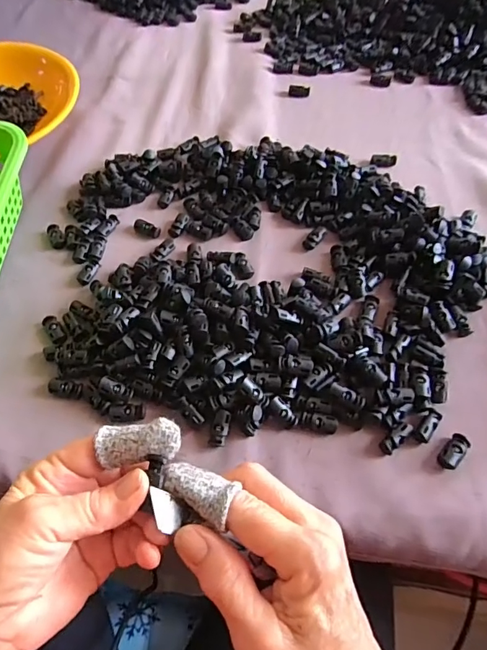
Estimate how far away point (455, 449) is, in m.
0.329
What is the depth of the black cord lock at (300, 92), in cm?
57.8
